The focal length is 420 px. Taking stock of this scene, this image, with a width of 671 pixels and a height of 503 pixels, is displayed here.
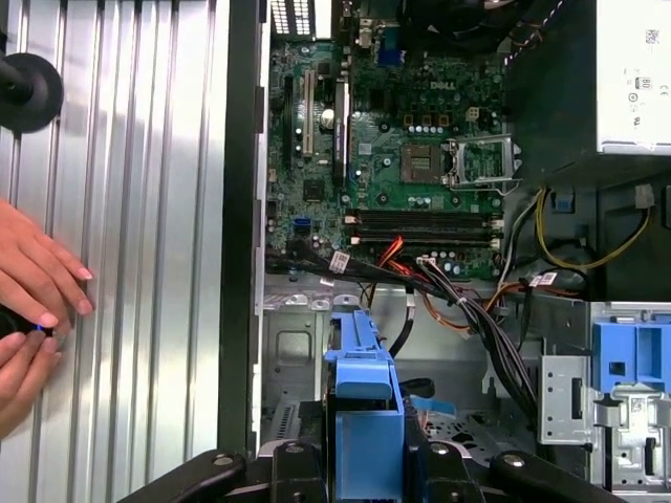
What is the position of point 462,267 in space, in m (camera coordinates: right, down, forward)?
(0.132, 0.012, 0.426)

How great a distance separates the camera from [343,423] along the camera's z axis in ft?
0.409

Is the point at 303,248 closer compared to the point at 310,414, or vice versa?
the point at 310,414

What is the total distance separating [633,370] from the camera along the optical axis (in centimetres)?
27.4

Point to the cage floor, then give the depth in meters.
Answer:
(299,351), 0.432 meters

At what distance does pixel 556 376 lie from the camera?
0.282 metres

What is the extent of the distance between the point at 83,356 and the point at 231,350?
0.263 metres

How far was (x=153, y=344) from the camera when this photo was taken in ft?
1.428

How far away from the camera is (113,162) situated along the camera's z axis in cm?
43.8

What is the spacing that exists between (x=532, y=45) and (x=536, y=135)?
0.089 m

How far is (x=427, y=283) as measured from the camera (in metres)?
0.371

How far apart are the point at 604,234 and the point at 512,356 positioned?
0.633 feet

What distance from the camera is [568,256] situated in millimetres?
434

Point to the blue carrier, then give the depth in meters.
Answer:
[362,383], 0.125 meters

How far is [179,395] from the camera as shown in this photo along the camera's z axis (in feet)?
1.420

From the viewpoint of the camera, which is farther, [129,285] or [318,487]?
[129,285]

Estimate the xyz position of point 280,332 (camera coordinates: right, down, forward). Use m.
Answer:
(-0.055, 0.080, 0.432)

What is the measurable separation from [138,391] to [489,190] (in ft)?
1.363
